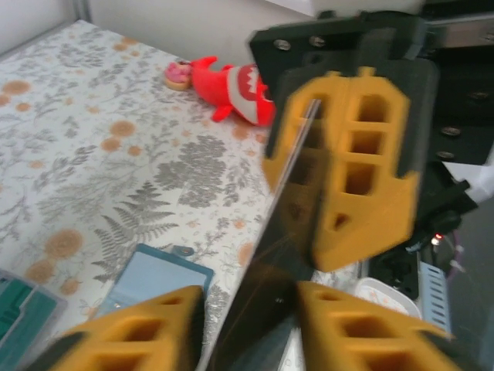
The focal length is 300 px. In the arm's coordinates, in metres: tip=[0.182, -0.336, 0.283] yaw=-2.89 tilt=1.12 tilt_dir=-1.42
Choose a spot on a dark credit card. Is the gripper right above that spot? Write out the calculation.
Dark credit card: pixel (263, 301)
Going straight down, the gripper lands at: (249, 298)
Offset right in the picture ≈ 0.000 m
Offset up in the picture ≈ -0.006 m
Picture right, in the arm's axes = (cos(yaw), sin(yaw)) = (cos(-2.89), sin(-2.89)) = (-0.969, -0.249)
Picture up, in the arm's axes = (-sin(yaw), cos(yaw)) = (0.249, -0.969)
Move = offset right × picture right + offset up × picture up = 0.000 × (-0.969, -0.249) + (-0.006) × (0.249, -0.969) = (-0.001, 0.006) m
Target = tip + move = (0.182, -0.336) + (-0.001, 0.006) = (0.181, -0.330) m
Distance to move = √((-0.001)² + 0.006²) = 0.006 m
Lined up (within 0.02 m)? 0.006 < 0.02, so yes
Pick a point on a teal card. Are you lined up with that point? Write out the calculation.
Teal card: pixel (19, 317)
Going straight down, the gripper lands at: (249, 298)
Offset right in the picture ≈ -0.179 m
Offset up in the picture ≈ 0.051 m (as if seen from straight overhead; perspective puts the point's pixel below the landing spot)
Picture right, in the arm's axes = (cos(yaw), sin(yaw)) = (cos(-2.89), sin(-2.89)) = (-0.969, -0.249)
Picture up, in the arm's axes = (-sin(yaw), cos(yaw)) = (0.249, -0.969)
Move = offset right × picture right + offset up × picture up = -0.179 × (-0.969, -0.249) + 0.051 × (0.249, -0.969) = (0.186, -0.005) m
Target = tip + move = (0.182, -0.336) + (0.186, -0.005) = (0.368, -0.341) m
Distance to move = √(0.186² + (-0.005)²) = 0.186 m
Lined up (within 0.02 m)? 0.186 ≥ 0.02, so no
